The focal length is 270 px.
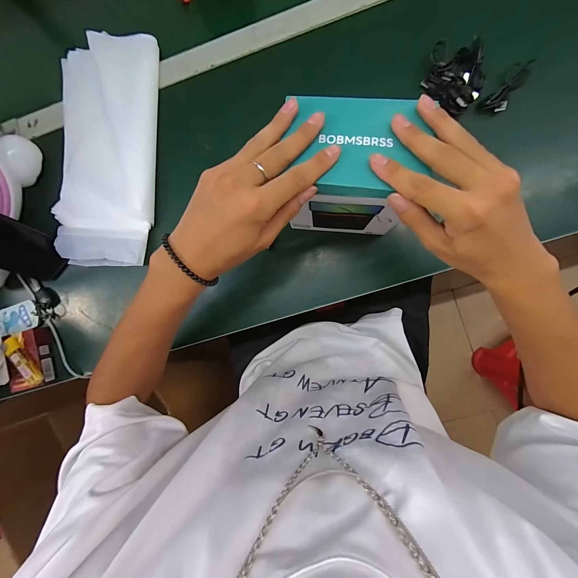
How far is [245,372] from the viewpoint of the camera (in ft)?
1.794

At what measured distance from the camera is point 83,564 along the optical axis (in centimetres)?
19.5

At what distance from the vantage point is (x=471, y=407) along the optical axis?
101.8 cm

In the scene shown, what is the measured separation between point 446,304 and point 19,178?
3.915 ft

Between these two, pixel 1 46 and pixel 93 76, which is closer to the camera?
pixel 93 76

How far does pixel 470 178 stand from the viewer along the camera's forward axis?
8.19 inches

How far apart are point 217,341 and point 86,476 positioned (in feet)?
1.002

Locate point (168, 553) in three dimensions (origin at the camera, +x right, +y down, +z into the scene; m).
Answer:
(-0.089, 0.196, 0.198)

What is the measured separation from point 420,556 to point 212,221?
279 millimetres

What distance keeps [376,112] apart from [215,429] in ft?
1.212

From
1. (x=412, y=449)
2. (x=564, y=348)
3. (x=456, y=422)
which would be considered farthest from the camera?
(x=456, y=422)

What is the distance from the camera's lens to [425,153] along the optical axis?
221 mm

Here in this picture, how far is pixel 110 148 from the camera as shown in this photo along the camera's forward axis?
15.35 inches

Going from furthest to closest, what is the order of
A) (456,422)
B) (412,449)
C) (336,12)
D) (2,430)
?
(456,422)
(2,430)
(336,12)
(412,449)

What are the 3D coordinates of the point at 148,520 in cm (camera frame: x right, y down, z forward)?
(-11.6, 19.0, 21.9)

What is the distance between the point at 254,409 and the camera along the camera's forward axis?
0.356 m

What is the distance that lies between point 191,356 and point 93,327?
0.545 feet

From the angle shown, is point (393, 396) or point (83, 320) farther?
point (83, 320)

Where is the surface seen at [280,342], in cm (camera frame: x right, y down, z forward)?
(-1.7, 11.3, 56.4)

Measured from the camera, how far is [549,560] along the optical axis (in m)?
0.171

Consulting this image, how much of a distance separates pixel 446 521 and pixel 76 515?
0.283 metres

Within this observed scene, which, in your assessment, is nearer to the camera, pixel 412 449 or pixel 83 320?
pixel 412 449

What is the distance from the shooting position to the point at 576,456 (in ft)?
0.760
